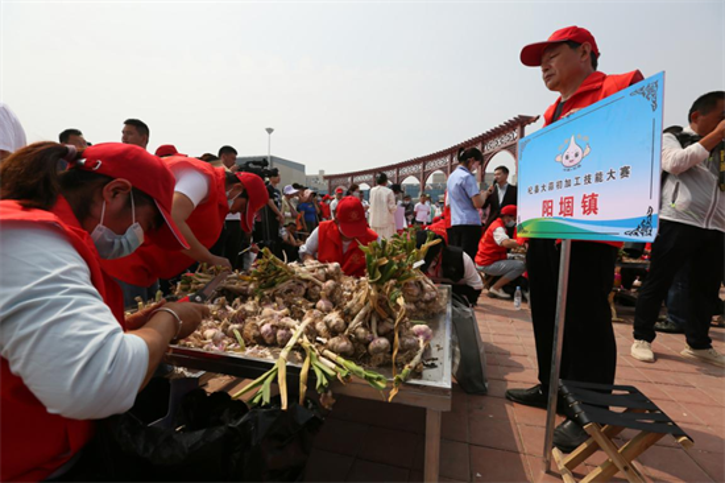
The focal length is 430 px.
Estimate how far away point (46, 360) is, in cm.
73.0
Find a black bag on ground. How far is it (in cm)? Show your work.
Position in the image: (468, 350)
Opposite edges: (455, 294), (475, 393)
Size in the image = sqrt((475 - 455)^2 + (393 - 294)^2) = 101 px
Actual size: about 44.1 cm
Distance from the camera = focal length * actual size / size in the image = 430 * 44.1 / 101 = 187.8 cm
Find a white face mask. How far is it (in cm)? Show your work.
Position in the image: (117, 242)
Opposite edges: (98, 250), (139, 225)
Size in the image = sqrt((139 - 98)^2 + (250 - 225)^2) = 48 px
Actual size: about 11.5 cm
Distance from the camera = focal length * actual size / size in the image = 430 * 11.5 / 48 = 103.0 cm
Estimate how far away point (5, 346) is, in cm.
73.0
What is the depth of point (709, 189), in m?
2.090
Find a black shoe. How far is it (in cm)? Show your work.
Position in the image: (535, 399)
Opposite edges: (506, 391), (564, 405)
Size in the image = sqrt((564 - 506)^2 + (405 - 391)^2) = 60 px
Actual size: about 25.0 cm
Distance from the camera = focal length * actual size / size in the image = 430 * 25.0 / 60 = 179.2 cm
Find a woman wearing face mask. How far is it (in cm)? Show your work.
Position in the image: (194, 221)
Opposite edges: (125, 301), (251, 173)
Size in the image = sqrt((251 - 125)^2 + (301 - 173)^2) = 180 px
Actual size: about 71.5 cm
Distance from the camera = focal length * actual size / size in the image = 430 * 71.5 / 180 = 170.8 cm
